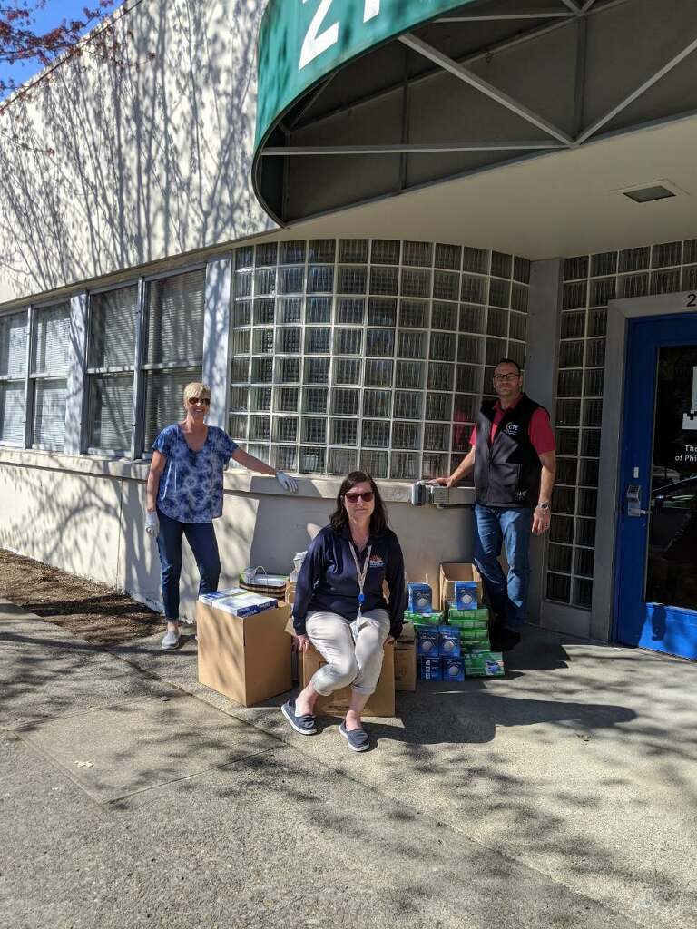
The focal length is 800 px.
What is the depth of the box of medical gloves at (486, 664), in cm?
511.3
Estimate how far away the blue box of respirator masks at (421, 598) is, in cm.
522.7
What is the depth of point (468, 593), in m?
5.266
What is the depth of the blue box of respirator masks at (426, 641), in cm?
503.1
